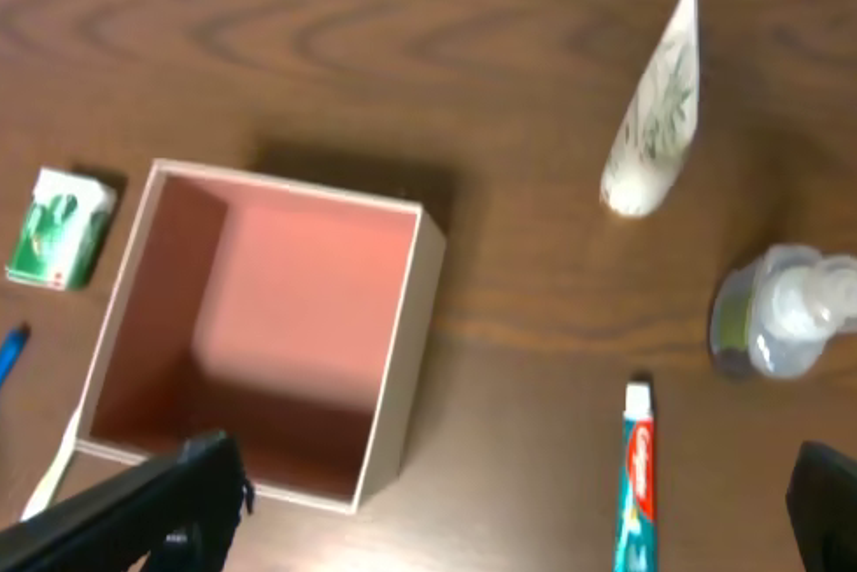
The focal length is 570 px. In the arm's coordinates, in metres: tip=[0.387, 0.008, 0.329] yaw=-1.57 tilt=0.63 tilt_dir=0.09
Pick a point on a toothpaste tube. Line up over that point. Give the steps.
Toothpaste tube: at (635, 490)
Going straight down, the gripper lands at: (542, 412)
Gap right in the picture ≈ 0.064 m
Gap up in the picture ≈ -0.052 m
Picture right, in the arm's axes = (cos(yaw), sin(yaw)) = (cos(-1.57), sin(-1.57)) = (0.001, -1.000)
Picture up, in the arm's axes = (-sin(yaw), cos(yaw)) = (1.000, 0.001)
Move = gap right * picture right + gap up * picture up = 0.064 * (0.001, -1.000) + (-0.052) * (1.000, 0.001) = (-0.052, -0.064) m
New position = tip + move = (0.387, 0.008) + (-0.052, -0.064) = (0.335, -0.056) m
Distance to move = sqrt((-0.052)^2 + (-0.064)^2) = 0.082 m
Lined up before the move (within 0.02 m)? 0.082 >= 0.02, so no
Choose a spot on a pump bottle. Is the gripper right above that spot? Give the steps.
Pump bottle: at (803, 314)
Going straight down, the gripper lands at: (542, 412)
Gap right in the picture ≈ 0.136 m
Gap up in the picture ≈ 0.054 m
Picture right, in the arm's axes = (cos(yaw), sin(yaw)) = (cos(-1.57), sin(-1.57)) = (0.001, -1.000)
Picture up, in the arm's axes = (-sin(yaw), cos(yaw)) = (1.000, 0.001)
Move = gap right * picture right + gap up * picture up = 0.136 * (0.001, -1.000) + 0.054 * (1.000, 0.001) = (0.054, -0.136) m
New position = tip + move = (0.387, 0.008) + (0.054, -0.136) = (0.441, -0.128) m
Distance to move = sqrt(0.054^2 + (-0.136)^2) = 0.146 m
Lined up (within 0.02 m)? 0.146 >= 0.02, so no
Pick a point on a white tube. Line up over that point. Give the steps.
White tube: at (658, 109)
Going straight down, the gripper lands at: (542, 412)
Gap right in the picture ≈ 0.061 m
Gap up in the picture ≈ 0.151 m
Picture right, in the arm's axes = (cos(yaw), sin(yaw)) = (cos(-1.57), sin(-1.57)) = (0.001, -1.000)
Picture up, in the arm's axes = (-sin(yaw), cos(yaw)) = (1.000, 0.001)
Move = gap right * picture right + gap up * picture up = 0.061 * (0.001, -1.000) + 0.151 * (1.000, 0.001) = (0.151, -0.061) m
New position = tip + move = (0.387, 0.008) + (0.151, -0.061) = (0.538, -0.053) m
Distance to move = sqrt(0.151^2 + (-0.061)^2) = 0.163 m
Lined up before the move (within 0.02 m)? 0.163 >= 0.02, so no
